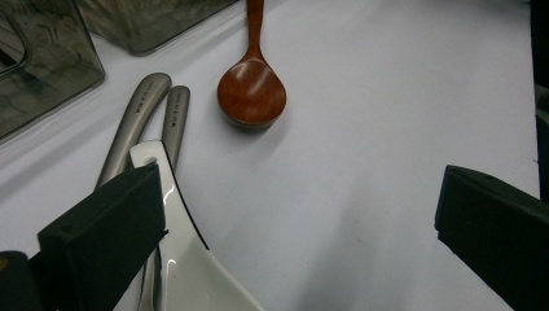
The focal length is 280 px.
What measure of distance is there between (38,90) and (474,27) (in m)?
0.378

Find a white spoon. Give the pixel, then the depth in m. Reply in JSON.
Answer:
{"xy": [188, 258], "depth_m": 0.108}

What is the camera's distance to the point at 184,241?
110 millimetres

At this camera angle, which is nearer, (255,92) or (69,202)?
(69,202)

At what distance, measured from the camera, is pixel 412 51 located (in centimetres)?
25.0

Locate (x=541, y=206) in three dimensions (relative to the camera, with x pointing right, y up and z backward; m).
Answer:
(0.058, -0.011, -0.061)

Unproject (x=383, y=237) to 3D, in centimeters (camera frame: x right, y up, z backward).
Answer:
(5.4, -4.1, -13.8)

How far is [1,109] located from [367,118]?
0.203 metres

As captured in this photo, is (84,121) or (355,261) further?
(84,121)

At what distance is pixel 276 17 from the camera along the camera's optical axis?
258 mm

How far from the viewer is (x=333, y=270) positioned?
4.95 inches

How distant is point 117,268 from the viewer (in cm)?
6.3

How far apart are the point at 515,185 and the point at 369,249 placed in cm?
10.8

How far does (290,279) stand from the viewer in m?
0.121

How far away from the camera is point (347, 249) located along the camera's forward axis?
5.21 inches

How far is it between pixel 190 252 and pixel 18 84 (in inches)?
4.83

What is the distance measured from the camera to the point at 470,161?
176 mm

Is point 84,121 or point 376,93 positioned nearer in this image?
point 84,121
